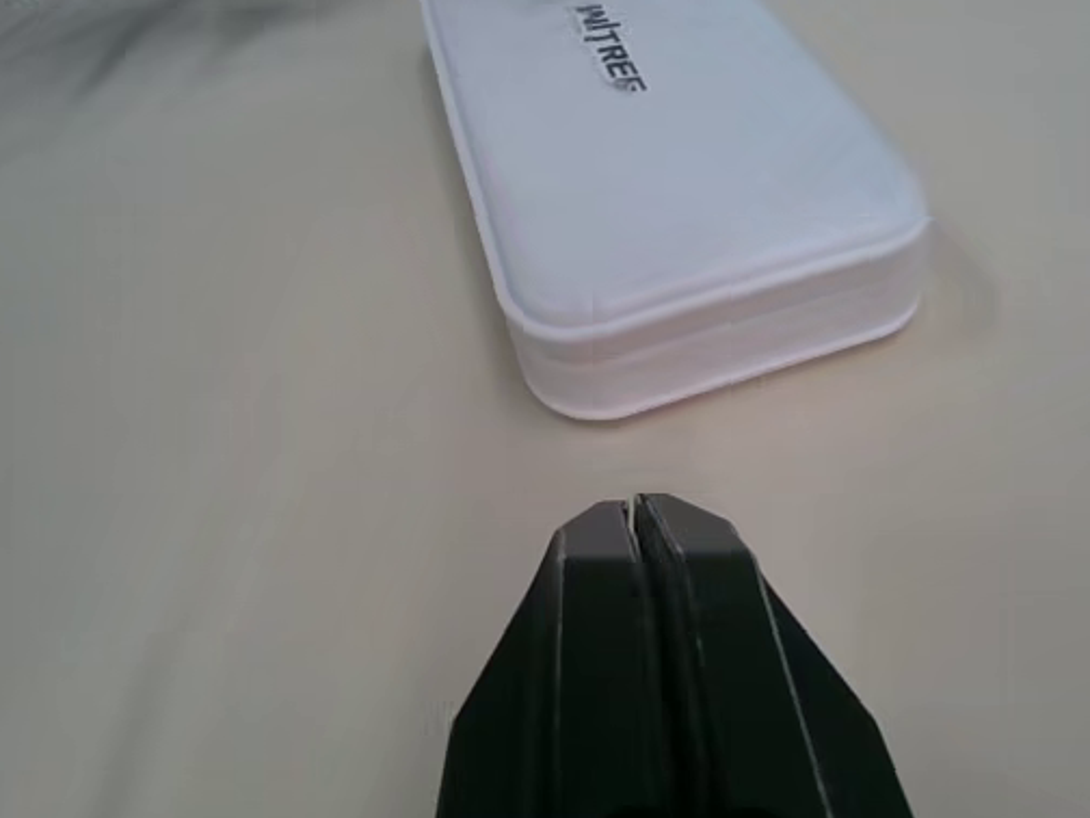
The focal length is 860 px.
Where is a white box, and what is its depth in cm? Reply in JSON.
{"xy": [701, 221], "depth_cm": 14.5}
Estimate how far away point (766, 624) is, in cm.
6.7
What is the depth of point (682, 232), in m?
0.145
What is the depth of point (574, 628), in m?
0.068
